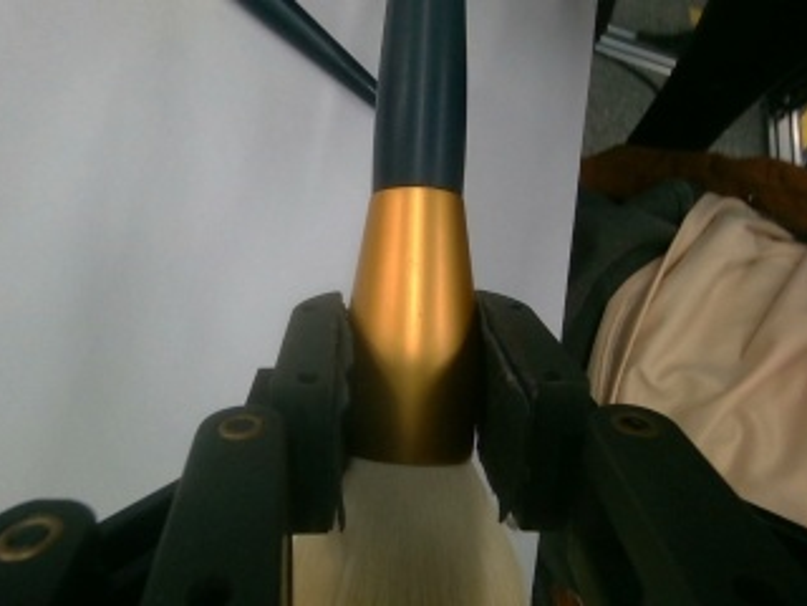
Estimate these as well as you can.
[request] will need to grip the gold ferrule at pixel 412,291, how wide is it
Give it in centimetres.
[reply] About 1.7 cm
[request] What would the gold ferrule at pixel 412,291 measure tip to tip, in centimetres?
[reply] About 3.9 cm
